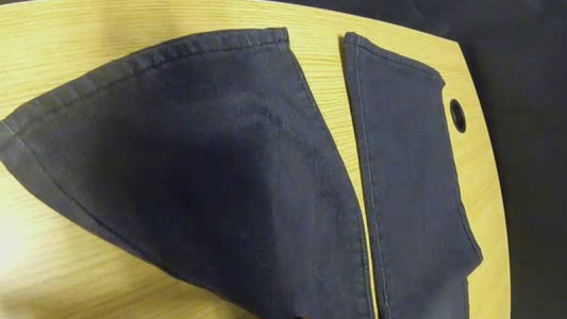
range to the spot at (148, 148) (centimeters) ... 17.2
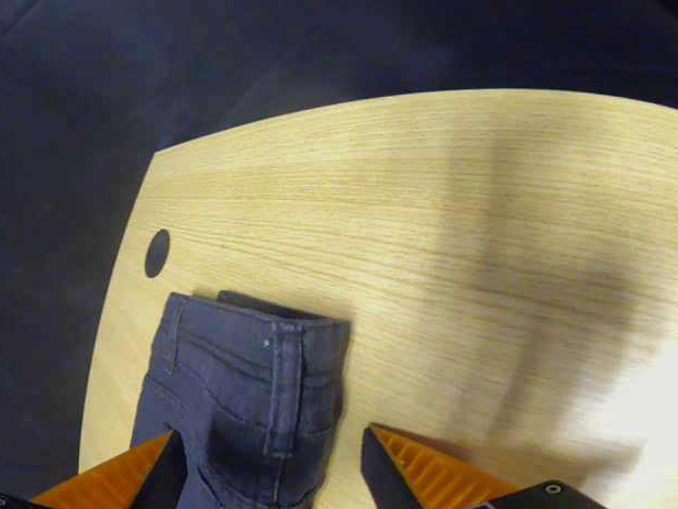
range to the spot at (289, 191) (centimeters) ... 22.9
